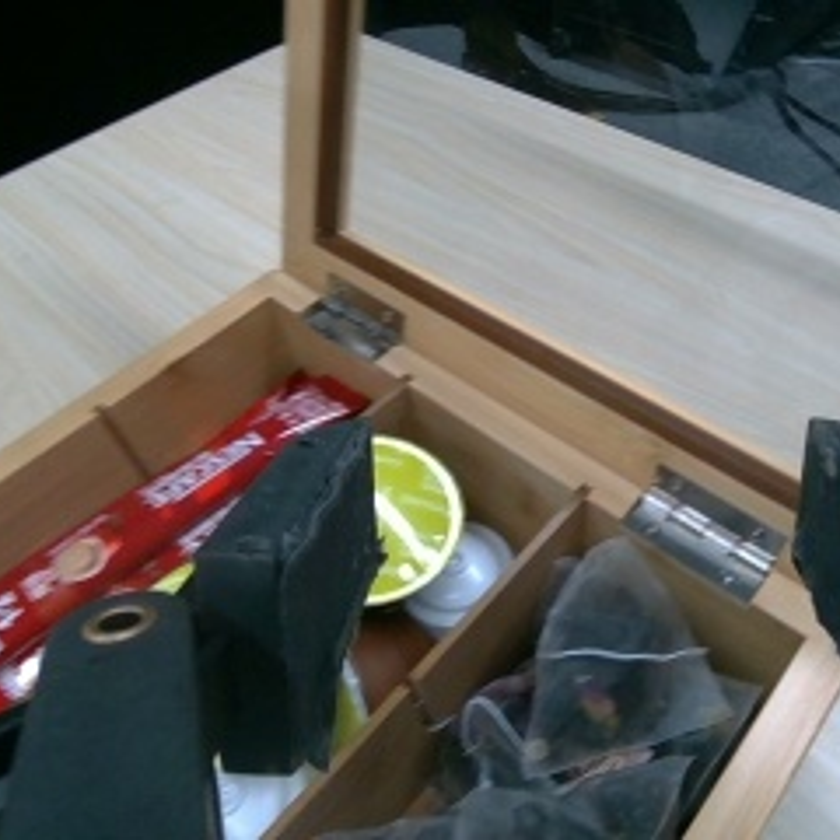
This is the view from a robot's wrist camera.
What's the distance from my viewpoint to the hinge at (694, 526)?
approx. 0.20 m

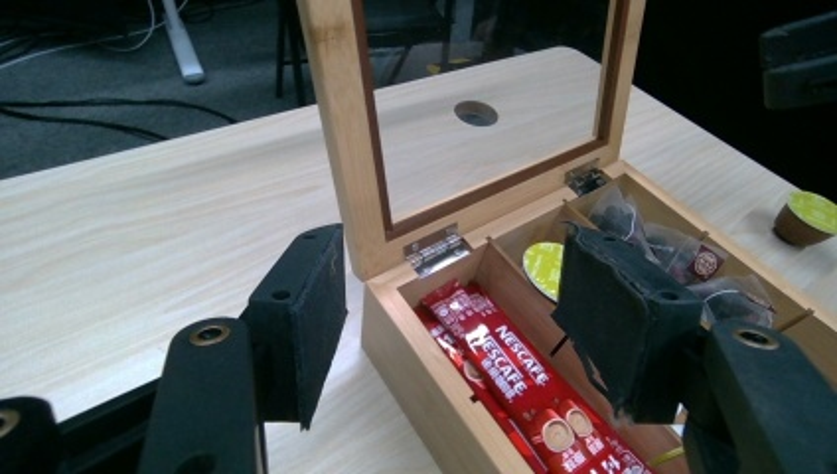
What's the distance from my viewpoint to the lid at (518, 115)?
approx. 0.27 m

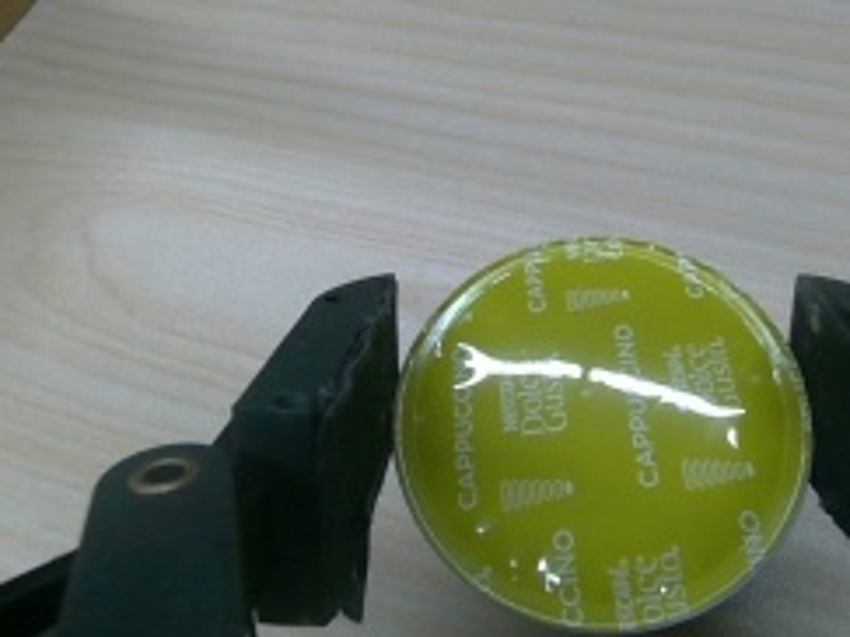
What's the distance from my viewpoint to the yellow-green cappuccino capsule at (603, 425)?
approx. 0.08 m

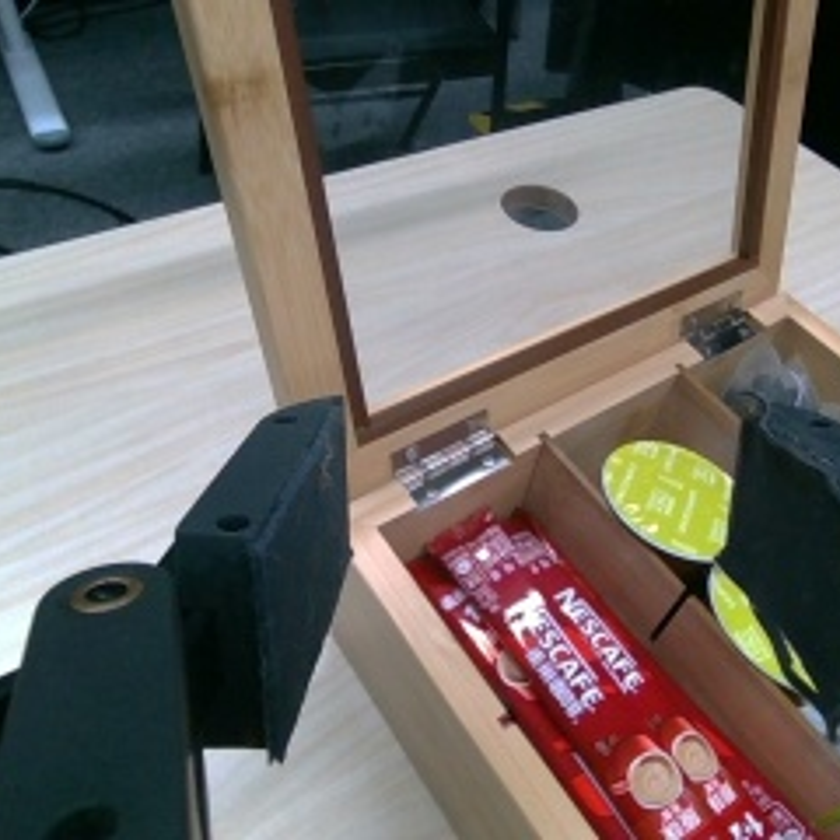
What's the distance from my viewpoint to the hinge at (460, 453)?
approx. 0.25 m

